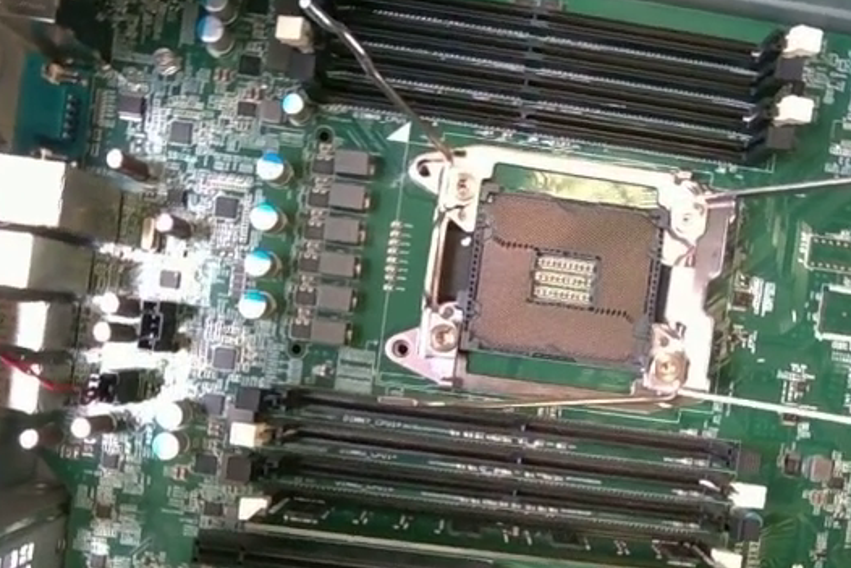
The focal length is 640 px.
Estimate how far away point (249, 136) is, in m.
0.197
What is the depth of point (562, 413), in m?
0.203
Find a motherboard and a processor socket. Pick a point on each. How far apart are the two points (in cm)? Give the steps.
Motherboard: at (821, 269), depth ≈ 20.7 cm
Processor socket: at (565, 272), depth ≈ 20.3 cm
Offset in the image plane ≈ 8.4 cm
Depth offset = 20.7 - 20.3 = 0.4 cm
Distance = √(offset in the image plane² + depth offset²) = √(8.4² + 0.4²) = 8.4 cm
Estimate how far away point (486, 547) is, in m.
0.176
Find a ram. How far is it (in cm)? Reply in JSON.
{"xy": [482, 538], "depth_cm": 18.2}
